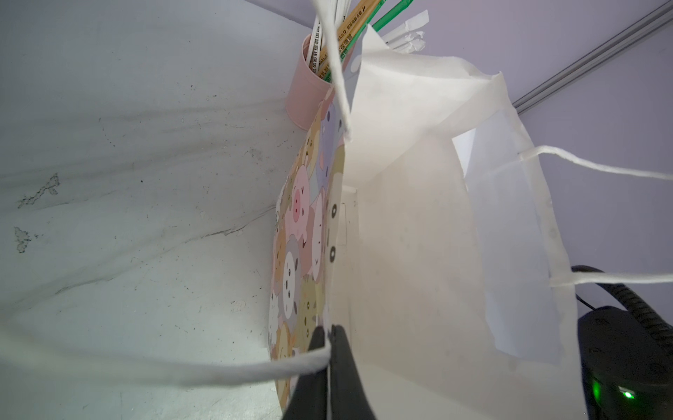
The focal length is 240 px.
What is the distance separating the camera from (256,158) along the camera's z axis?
388mm

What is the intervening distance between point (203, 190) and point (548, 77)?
2.958ft

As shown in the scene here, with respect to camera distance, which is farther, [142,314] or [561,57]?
[561,57]

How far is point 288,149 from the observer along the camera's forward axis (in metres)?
0.415

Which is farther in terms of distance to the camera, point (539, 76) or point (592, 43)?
point (539, 76)

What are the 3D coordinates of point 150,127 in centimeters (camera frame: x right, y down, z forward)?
(-25.7, -10.7, 34.0)

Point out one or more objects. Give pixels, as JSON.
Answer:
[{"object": "paper bag", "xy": [411, 236]}]

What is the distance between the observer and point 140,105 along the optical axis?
34.3cm

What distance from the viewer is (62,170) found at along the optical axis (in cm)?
29.0

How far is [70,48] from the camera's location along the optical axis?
0.329m

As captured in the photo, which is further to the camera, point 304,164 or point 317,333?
point 304,164

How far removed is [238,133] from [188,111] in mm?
78

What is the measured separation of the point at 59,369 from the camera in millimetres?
245

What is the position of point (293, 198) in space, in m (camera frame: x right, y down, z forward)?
(-0.028, -0.006, 0.184)

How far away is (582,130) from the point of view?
604 mm

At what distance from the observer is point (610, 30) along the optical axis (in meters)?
0.538

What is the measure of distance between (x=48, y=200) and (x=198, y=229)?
161 millimetres

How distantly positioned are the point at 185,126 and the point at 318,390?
39.9 cm
